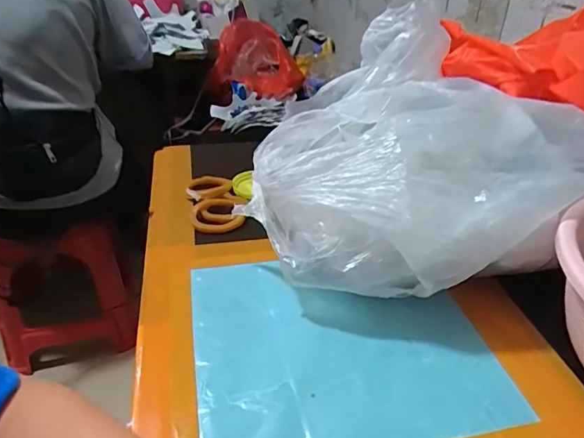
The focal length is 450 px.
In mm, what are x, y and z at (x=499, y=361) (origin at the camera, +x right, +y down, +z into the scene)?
(173, 119, 372)

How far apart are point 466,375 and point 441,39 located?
36.1 centimetres

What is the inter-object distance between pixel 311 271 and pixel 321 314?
5.6cm

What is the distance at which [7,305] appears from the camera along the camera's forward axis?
38.12 inches

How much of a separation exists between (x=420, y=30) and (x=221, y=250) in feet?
1.043

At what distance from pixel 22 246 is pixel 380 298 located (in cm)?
94.2

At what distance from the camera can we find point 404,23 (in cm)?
49.7

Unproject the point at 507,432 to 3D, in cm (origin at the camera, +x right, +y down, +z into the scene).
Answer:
(15.4, 15.2, 31.9)

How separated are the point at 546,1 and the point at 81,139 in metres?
0.880

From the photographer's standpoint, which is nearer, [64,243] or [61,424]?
[61,424]

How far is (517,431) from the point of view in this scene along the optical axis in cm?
32.1

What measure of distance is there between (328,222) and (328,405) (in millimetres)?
143

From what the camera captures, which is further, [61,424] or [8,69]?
[8,69]

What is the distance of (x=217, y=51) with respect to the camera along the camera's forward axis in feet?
4.585

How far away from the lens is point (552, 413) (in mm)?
334

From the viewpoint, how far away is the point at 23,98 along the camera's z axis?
833 millimetres

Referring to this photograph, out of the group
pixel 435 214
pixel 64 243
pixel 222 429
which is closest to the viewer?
pixel 222 429

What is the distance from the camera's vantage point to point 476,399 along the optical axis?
0.341 metres

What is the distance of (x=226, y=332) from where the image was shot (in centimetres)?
38.9

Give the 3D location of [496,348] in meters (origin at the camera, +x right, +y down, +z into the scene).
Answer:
(0.178, 0.113, 0.391)

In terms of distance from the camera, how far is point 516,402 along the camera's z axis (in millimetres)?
341

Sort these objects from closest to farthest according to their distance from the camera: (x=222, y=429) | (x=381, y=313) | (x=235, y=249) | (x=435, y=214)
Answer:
(x=222, y=429) < (x=435, y=214) < (x=381, y=313) < (x=235, y=249)

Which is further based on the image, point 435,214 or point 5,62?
point 5,62
